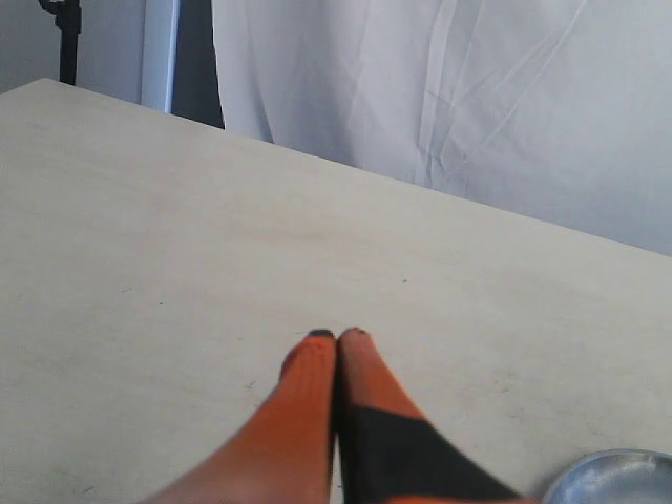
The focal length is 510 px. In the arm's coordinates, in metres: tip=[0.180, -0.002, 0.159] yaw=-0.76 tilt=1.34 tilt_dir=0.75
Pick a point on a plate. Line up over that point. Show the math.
Plate: at (614, 479)
Where the gripper would land: below the picture
Error right in the picture ≈ 0.205 m
Error up in the picture ≈ 0.087 m
Picture right, in the arm's axes = (cos(yaw), sin(yaw)) = (cos(-0.76), sin(-0.76)) = (0.725, -0.689)
Picture up, in the arm's axes = (-sin(yaw), cos(yaw)) = (0.689, 0.725)
Move = error right · picture right + error up · picture up = 0.205 · (0.725, -0.689) + 0.087 · (0.689, 0.725) = (0.209, -0.078) m
Goal = tip + move = (0.180, -0.002) + (0.209, -0.078) = (0.389, -0.080) m
Distance to move = √(0.209² + (-0.078)²) = 0.223 m
Lined up before moving (within 0.02 m)? 0.223 ≥ 0.02, so no
